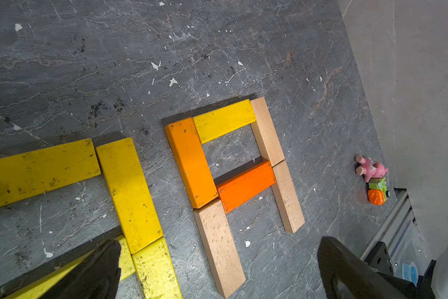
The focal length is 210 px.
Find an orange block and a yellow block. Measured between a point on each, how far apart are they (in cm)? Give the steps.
Orange block: at (236, 190), depth ≈ 24.6 cm
Yellow block: at (22, 170), depth ≈ 14.8 cm
Difference across the image ≈ 16.4 cm
Depth difference = 24.6 − 14.8 = 9.8 cm
Distance = √(difference across the image² + depth difference²) = √(16.4² + 9.8²) = 19.1 cm
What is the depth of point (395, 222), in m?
0.493
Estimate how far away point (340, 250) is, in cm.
8.3
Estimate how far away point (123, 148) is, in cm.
18.6
